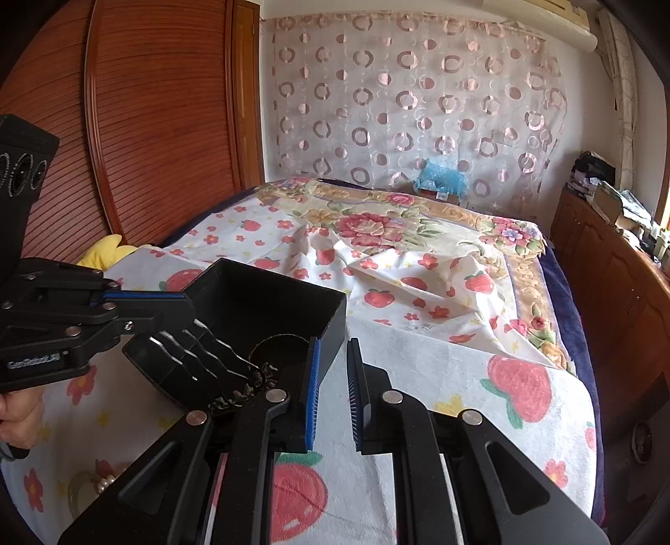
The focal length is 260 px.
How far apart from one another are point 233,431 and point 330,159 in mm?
2111

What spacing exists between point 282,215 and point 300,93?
135.8 centimetres

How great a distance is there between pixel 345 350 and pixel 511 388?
0.16 metres

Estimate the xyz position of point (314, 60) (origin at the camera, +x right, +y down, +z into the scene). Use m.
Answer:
(-0.149, -1.685, 1.418)

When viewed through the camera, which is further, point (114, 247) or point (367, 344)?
point (114, 247)

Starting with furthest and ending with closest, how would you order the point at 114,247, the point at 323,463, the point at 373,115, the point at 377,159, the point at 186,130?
the point at 377,159
the point at 373,115
the point at 186,130
the point at 114,247
the point at 323,463

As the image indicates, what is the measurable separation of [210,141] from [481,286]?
1.19 m

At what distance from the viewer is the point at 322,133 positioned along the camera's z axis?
1.79 m

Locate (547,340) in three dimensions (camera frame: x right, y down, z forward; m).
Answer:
(0.590, 0.160, 0.518)

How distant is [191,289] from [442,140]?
190.2 centimetres

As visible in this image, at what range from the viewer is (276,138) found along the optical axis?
193.3 centimetres

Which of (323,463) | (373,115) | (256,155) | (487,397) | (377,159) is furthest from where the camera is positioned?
(256,155)

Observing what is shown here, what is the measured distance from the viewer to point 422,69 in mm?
1239

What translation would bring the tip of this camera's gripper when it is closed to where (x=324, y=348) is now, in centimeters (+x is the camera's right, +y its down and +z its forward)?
(-0.7, 0.6, 3.6)

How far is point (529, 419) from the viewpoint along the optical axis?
14.6cm

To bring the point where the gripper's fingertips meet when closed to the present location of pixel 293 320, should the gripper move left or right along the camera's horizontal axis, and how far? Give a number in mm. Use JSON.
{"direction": "left", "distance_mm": 35}

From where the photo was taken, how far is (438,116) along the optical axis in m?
1.43

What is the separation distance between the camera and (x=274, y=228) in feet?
3.10

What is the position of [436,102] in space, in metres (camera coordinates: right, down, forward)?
(0.706, -1.245, 1.360)

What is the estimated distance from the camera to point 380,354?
21.2cm

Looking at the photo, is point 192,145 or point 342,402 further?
point 192,145

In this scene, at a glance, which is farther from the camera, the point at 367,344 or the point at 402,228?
the point at 402,228

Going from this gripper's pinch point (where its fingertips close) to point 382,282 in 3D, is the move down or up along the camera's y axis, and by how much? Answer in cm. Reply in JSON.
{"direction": "up", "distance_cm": 3.6}

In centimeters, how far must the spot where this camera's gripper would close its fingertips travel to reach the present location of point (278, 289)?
9.4

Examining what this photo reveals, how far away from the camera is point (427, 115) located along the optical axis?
144.8 cm

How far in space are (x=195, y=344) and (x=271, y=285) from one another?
90mm

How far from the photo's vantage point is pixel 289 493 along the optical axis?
123mm
